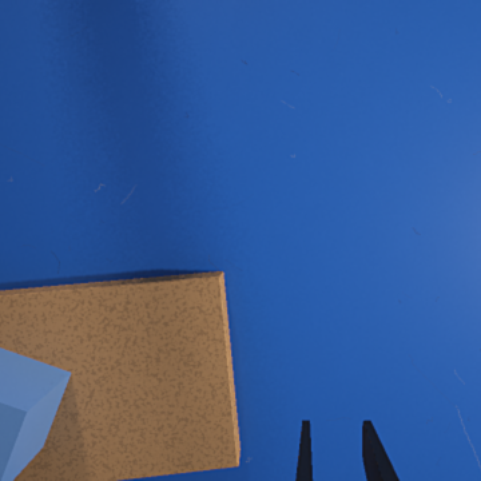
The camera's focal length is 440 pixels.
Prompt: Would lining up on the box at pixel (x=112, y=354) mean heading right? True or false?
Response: false

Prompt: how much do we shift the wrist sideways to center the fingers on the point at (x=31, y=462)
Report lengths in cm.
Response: left by 17.8

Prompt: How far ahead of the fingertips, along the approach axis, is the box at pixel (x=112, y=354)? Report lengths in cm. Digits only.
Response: 14.6

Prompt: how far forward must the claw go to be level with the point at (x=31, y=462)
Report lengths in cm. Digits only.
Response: 14.0

